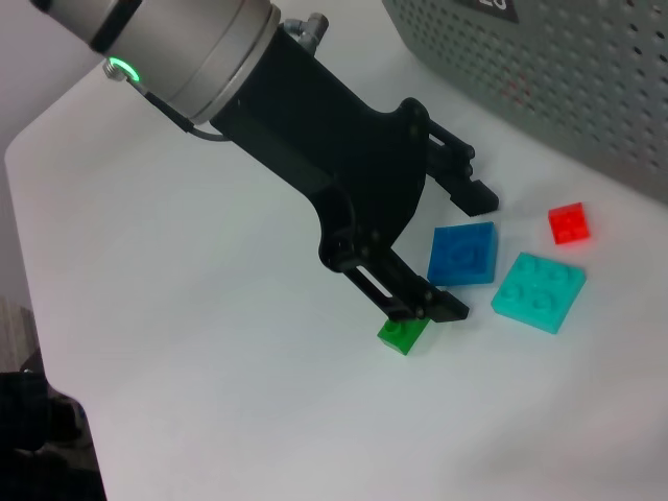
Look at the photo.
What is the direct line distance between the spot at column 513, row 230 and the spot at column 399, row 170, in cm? Approximately 9.2 cm
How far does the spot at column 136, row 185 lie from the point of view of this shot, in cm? Approximately 53.2 cm
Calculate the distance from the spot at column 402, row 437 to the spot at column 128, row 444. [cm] Approximately 17.6 cm
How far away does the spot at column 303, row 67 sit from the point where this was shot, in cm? Approximately 23.7 cm
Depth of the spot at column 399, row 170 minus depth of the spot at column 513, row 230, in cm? Approximately -6.2 cm
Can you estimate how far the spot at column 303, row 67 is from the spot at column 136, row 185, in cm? Approximately 33.4 cm
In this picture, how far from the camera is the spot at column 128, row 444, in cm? Approximately 37.7 cm
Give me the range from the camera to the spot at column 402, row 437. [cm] Approximately 29.6 cm
